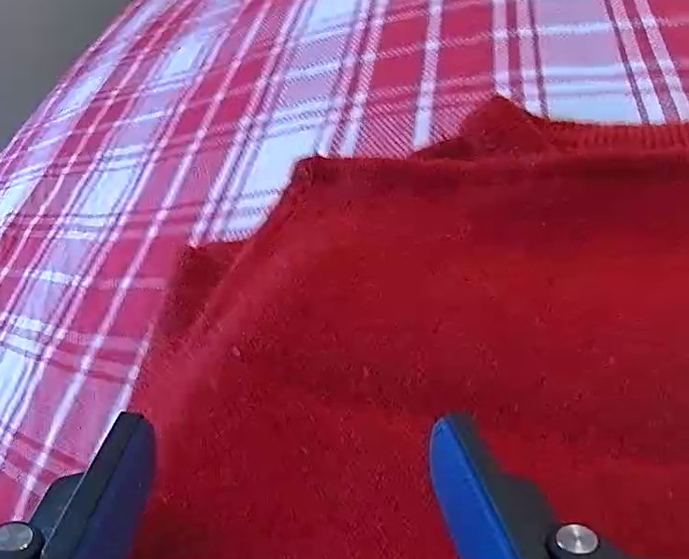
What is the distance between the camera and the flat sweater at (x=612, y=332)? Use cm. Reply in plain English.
About 15.2 centimeters from the camera.
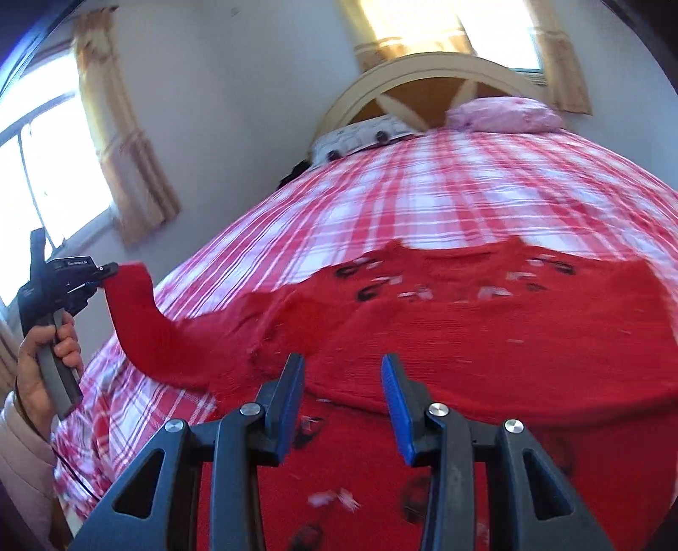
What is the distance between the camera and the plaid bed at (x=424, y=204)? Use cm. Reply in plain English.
About 43.2 centimeters from the camera.
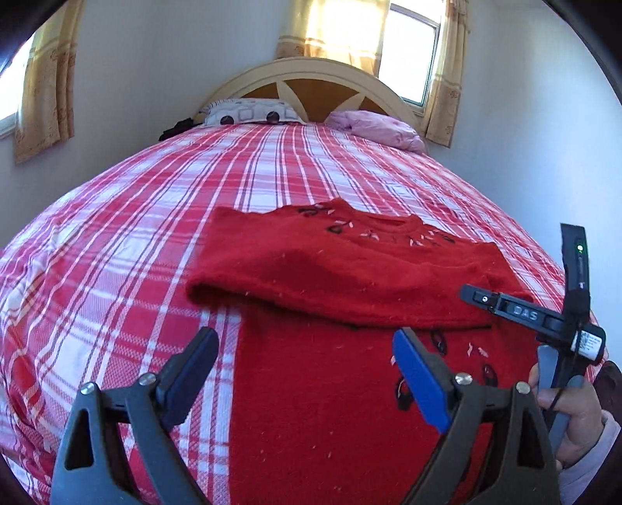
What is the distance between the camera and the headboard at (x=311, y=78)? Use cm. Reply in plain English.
About 131.3 centimeters from the camera.
